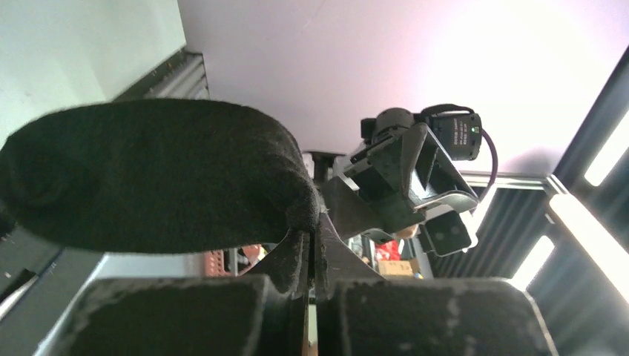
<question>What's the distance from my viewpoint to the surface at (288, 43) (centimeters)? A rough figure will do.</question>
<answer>approximately 70 cm</answer>
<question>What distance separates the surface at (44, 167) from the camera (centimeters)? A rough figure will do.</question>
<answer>approximately 15 cm</answer>
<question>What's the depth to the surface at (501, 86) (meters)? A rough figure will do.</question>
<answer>approximately 0.73 m</answer>
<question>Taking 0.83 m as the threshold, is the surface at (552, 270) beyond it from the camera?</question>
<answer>yes</answer>
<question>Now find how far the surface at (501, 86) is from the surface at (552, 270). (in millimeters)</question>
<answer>approximately 1874 mm</answer>
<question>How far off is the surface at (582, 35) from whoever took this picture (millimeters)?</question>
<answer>approximately 658 mm</answer>
